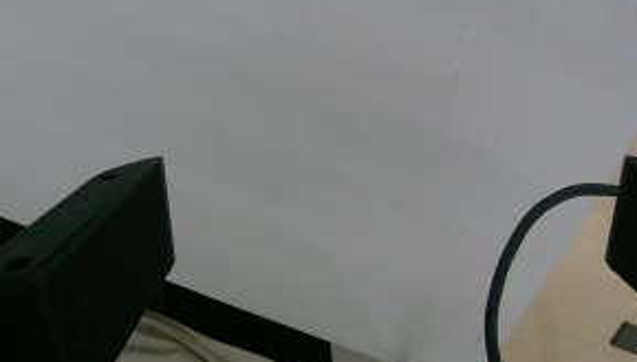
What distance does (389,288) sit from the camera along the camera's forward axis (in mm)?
339

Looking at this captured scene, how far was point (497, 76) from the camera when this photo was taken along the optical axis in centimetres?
27.9

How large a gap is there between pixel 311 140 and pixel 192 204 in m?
0.094

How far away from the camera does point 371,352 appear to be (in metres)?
0.360

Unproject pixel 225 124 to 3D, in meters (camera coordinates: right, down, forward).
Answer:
(-0.059, -0.036, 0.308)

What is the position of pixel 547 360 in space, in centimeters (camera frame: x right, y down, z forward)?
(17.7, 13.9, 36.9)

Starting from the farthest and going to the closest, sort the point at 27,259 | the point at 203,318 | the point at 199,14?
the point at 203,318
the point at 199,14
the point at 27,259

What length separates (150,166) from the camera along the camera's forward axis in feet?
0.288

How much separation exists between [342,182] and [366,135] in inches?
1.38

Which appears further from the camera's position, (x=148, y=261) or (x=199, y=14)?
(x=199, y=14)

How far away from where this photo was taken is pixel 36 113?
0.319 meters

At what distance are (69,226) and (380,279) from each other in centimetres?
28.5

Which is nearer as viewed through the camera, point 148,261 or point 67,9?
point 148,261

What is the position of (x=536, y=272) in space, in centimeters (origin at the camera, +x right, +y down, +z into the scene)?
(14.9, 6.2, 32.3)

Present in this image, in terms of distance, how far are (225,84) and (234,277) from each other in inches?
5.39

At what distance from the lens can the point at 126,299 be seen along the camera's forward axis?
8.0 centimetres

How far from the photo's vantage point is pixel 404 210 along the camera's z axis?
1.038 ft

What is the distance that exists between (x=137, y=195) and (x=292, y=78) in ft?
0.723

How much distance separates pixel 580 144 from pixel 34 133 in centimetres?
35.4

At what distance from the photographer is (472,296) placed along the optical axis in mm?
335

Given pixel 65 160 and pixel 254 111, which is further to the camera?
pixel 65 160

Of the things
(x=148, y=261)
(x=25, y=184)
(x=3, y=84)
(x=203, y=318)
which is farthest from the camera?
(x=203, y=318)

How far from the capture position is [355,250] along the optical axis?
1.085 ft
